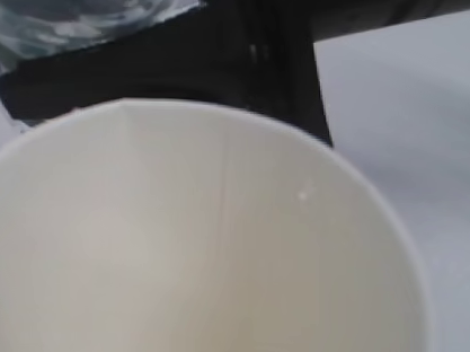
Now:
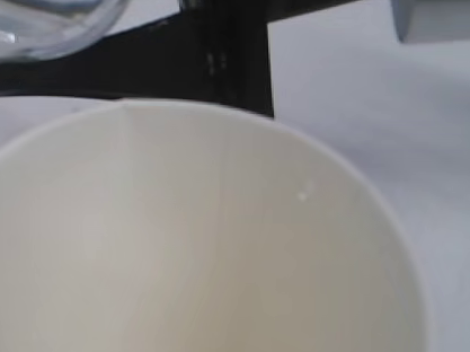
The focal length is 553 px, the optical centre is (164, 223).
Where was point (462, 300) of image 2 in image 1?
out of view
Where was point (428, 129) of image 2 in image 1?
[454, 149]
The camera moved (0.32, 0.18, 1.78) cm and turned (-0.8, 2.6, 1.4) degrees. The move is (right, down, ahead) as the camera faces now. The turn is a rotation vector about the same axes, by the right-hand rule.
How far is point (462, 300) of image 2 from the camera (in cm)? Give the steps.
In image 1: out of view, so can't triangulate
Depth by eye ≈ 24.3 cm
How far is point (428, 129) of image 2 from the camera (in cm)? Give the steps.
In image 1: (454, 149)
Lens distortion: small
Without the rotation = (454, 149) rotated by (0.8, -2.6, -1.4) degrees = (421, 136)
Parallax in x = 421 - 428 = -7 px, too small to triangulate
Depth by eye ≈ 35.3 cm
